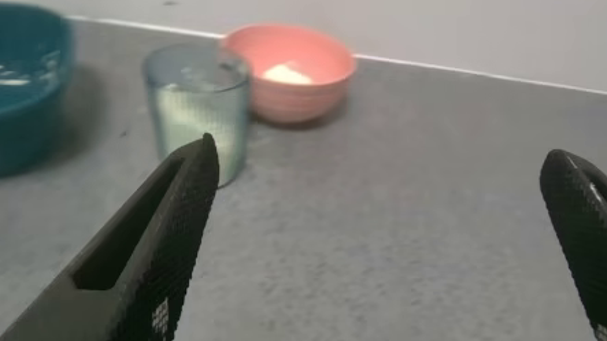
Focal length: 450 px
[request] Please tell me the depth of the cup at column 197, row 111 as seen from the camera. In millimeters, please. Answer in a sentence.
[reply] The camera sees the cup at column 197, row 111 at a depth of 360 millimeters.
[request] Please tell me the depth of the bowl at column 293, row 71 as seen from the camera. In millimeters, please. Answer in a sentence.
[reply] The camera sees the bowl at column 293, row 71 at a depth of 559 millimeters.
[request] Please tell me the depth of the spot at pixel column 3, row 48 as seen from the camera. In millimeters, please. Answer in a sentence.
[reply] The camera sees the spot at pixel column 3, row 48 at a depth of 477 millimeters.
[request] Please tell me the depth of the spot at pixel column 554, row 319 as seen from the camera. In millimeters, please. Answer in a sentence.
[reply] The camera sees the spot at pixel column 554, row 319 at a depth of 344 millimeters.
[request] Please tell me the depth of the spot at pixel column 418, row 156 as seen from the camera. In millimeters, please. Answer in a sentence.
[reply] The camera sees the spot at pixel column 418, row 156 at a depth of 500 millimeters.
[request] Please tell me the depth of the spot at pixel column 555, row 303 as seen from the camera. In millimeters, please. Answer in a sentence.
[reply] The camera sees the spot at pixel column 555, row 303 at a depth of 358 millimeters.
